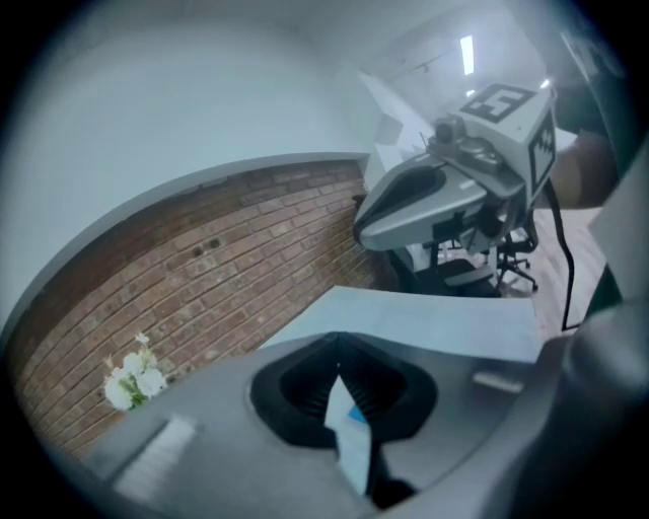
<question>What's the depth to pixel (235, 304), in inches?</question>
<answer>21.2 in</answer>
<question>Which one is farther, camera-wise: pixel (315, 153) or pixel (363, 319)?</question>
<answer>pixel (315, 153)</answer>
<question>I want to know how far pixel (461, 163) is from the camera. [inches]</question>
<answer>3.6 in</answer>
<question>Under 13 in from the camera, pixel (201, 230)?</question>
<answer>no</answer>
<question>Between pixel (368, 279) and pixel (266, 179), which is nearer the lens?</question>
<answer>pixel (266, 179)</answer>
